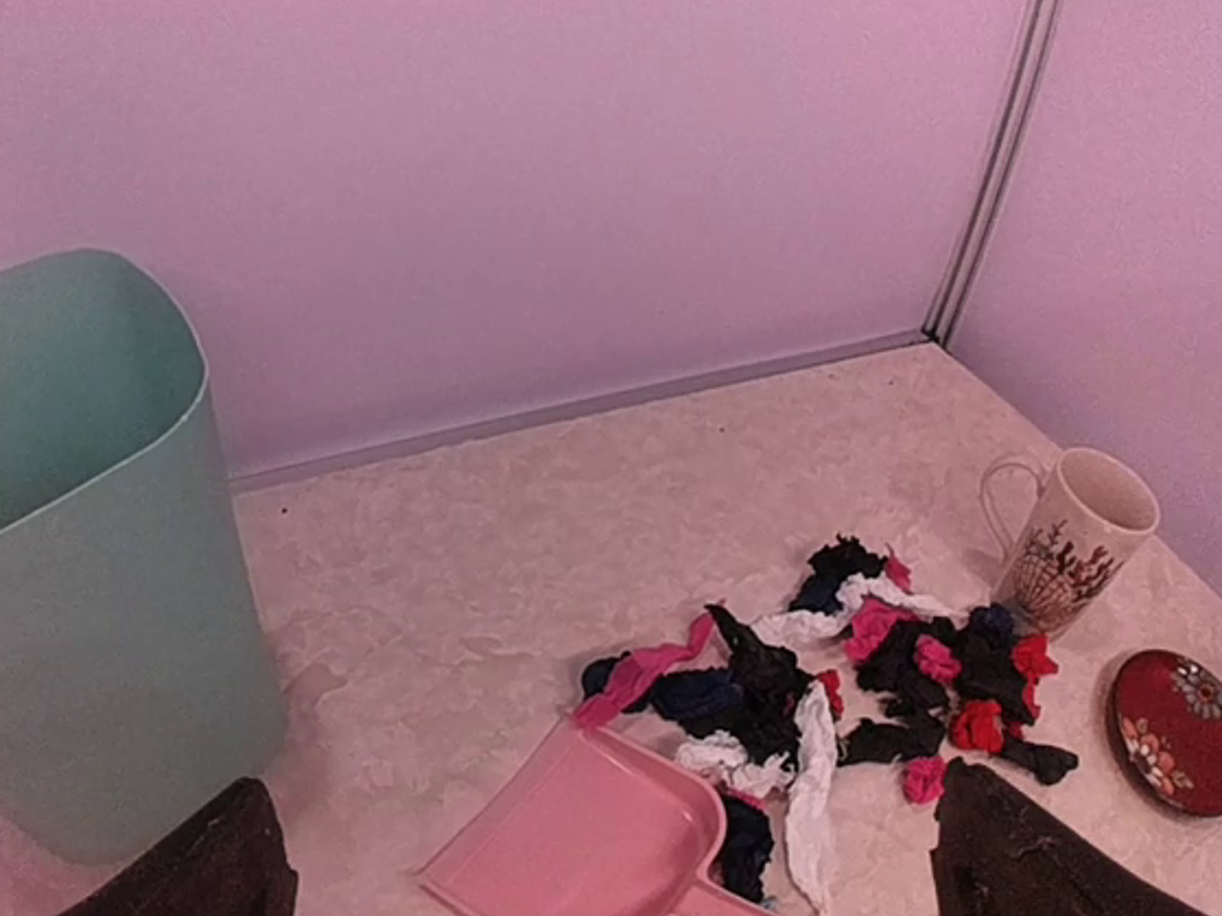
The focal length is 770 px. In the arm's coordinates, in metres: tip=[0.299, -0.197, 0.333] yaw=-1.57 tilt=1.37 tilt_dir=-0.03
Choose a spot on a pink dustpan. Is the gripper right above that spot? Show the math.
Pink dustpan: at (591, 851)
Going straight down, the gripper lands: below the image
Error right in the image ≈ 0.031 m
Error up in the image ≈ 0.127 m
Image right, in the arm's axes = (cos(yaw), sin(yaw)) = (cos(-1.57), sin(-1.57)) = (0.001, -1.000)
Image up, in the arm's axes = (-sin(yaw), cos(yaw)) = (1.000, 0.001)
Move = error right × image right + error up × image up = 0.031 × (0.001, -1.000) + 0.127 × (1.000, 0.001) = (0.127, -0.031) m
Goal = tip + move = (0.299, -0.197) + (0.127, -0.031) = (0.426, -0.228) m
Distance to move = √(0.127² + (-0.031)²) = 0.131 m
Lined up (within 0.02 m)? 0.131 ≥ 0.02, so no
